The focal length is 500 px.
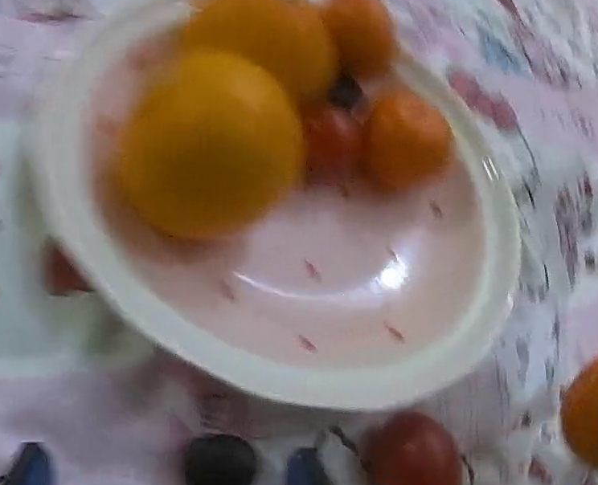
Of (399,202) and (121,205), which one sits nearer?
(121,205)

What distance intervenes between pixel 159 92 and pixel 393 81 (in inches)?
5.39

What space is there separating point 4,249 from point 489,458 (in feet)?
0.675

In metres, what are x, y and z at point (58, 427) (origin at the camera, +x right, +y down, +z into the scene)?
(-0.071, 0.055, 0.127)

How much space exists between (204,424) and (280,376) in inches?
1.24

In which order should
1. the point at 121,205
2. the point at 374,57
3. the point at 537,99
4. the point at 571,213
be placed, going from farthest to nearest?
the point at 537,99, the point at 571,213, the point at 374,57, the point at 121,205

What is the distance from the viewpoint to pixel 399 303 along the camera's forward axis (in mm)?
194

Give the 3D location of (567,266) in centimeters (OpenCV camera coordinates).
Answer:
(16.0, 0.6, 26.1)

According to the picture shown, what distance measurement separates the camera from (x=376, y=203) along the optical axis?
21.6 centimetres

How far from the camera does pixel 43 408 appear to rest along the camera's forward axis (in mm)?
128

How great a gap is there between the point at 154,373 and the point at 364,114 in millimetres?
136

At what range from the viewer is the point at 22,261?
0.140m

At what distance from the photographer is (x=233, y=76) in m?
0.146

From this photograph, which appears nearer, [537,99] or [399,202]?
[399,202]

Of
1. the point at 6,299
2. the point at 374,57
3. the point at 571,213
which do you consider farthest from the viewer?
the point at 571,213

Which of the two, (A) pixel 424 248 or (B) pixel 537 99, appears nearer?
(A) pixel 424 248

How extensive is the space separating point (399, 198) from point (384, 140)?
0.105 ft

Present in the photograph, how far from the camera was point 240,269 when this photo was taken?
0.176 meters

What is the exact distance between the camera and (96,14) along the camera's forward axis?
191mm

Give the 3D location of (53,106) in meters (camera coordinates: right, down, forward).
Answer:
(-0.080, -0.050, 0.151)

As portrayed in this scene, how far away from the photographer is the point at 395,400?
146 millimetres

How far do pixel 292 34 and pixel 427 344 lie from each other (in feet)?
0.402

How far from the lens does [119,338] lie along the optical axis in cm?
14.5
